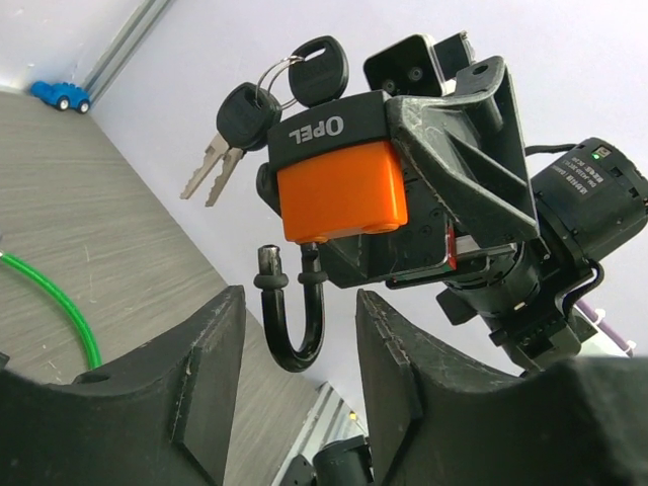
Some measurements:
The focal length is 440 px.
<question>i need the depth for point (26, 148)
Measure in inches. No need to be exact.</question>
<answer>around 24in</answer>
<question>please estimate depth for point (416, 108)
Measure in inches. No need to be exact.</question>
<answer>around 5in</answer>
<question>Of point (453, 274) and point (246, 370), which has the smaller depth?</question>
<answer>point (453, 274)</answer>
